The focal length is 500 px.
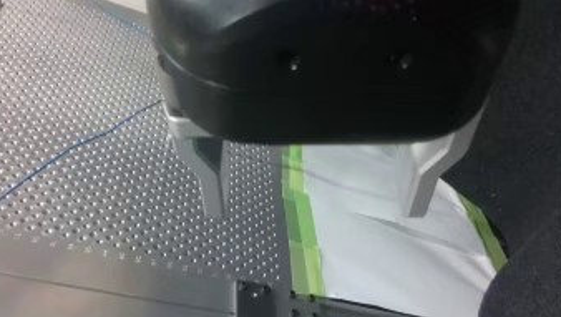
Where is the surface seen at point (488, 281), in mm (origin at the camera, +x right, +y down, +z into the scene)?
(367, 216, 884)

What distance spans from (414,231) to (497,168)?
0.678ft

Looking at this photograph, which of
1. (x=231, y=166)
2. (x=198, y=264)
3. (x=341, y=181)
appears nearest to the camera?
(x=198, y=264)

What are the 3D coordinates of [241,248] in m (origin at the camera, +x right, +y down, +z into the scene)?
(-0.056, 0.128, 0.715)

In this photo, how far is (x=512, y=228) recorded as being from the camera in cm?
97.6

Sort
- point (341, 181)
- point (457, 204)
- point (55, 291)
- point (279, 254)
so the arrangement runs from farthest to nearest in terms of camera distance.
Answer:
point (457, 204) → point (341, 181) → point (279, 254) → point (55, 291)

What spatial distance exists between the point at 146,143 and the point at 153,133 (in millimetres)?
29

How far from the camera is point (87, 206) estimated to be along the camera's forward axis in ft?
2.179

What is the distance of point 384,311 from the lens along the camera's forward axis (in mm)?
723

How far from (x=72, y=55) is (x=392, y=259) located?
65.8cm

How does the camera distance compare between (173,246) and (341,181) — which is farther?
(341,181)

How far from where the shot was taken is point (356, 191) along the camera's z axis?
3.081 ft

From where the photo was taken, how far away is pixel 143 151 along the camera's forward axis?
78.8cm

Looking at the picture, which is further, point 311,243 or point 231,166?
point 231,166

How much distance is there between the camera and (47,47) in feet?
2.937

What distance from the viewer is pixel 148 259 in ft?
2.011

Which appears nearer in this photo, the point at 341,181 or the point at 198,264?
the point at 198,264

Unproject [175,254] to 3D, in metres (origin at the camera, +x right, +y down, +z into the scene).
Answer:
(-0.138, 0.126, 0.653)

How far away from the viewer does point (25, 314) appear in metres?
0.501

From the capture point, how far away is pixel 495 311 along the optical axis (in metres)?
0.758

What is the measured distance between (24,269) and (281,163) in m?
0.480

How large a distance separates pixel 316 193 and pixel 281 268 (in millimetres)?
209

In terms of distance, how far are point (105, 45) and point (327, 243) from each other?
565 mm
